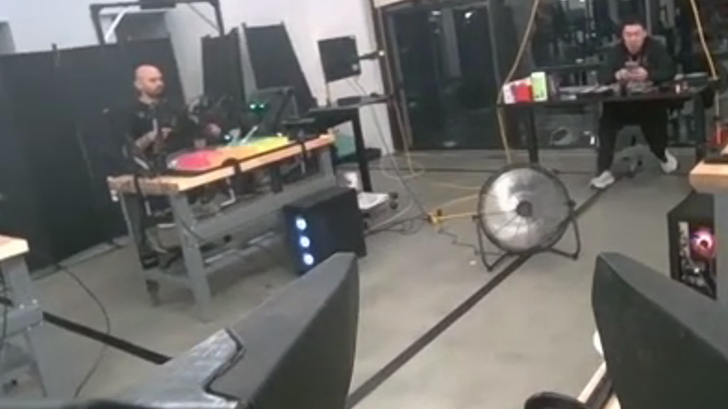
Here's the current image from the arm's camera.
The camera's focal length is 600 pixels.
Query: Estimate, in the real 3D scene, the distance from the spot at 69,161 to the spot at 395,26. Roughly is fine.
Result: They're about 312 cm apart.
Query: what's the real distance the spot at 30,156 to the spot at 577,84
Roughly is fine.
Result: I get 399 cm.
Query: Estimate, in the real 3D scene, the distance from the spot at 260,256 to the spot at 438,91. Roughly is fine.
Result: They're about 240 cm apart.
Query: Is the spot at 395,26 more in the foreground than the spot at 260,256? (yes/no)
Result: No.
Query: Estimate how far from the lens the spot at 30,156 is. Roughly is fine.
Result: Its depth is about 433 cm.
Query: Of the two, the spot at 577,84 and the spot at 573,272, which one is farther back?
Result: The spot at 577,84.
